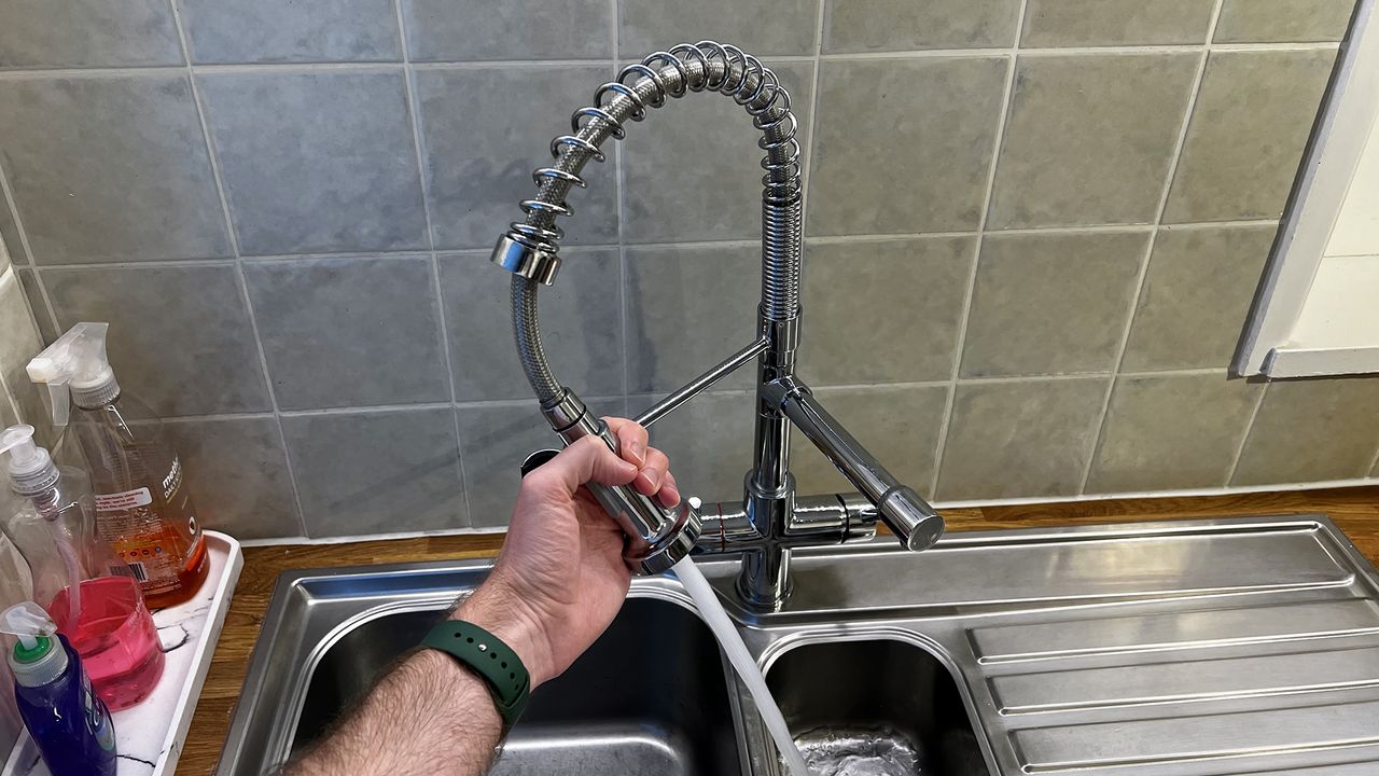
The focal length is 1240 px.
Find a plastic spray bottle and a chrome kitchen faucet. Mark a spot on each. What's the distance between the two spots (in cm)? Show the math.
Plastic spray bottle: pixel (126, 467), depth ≈ 103.5 cm
Chrome kitchen faucet: pixel (774, 343), depth ≈ 97.5 cm
Difference across the image ≈ 54.8 cm
Depth difference = 103.5 − 97.5 = 6.0 cm
Straight-line distance = √(difference across the image² + depth difference²) = √(54.8² + 6.0²) = 55.1 cm
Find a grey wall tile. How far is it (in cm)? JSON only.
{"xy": [170, 334], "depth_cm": 103.3}
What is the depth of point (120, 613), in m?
0.971
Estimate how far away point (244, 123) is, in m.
0.954
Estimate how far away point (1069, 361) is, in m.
1.145
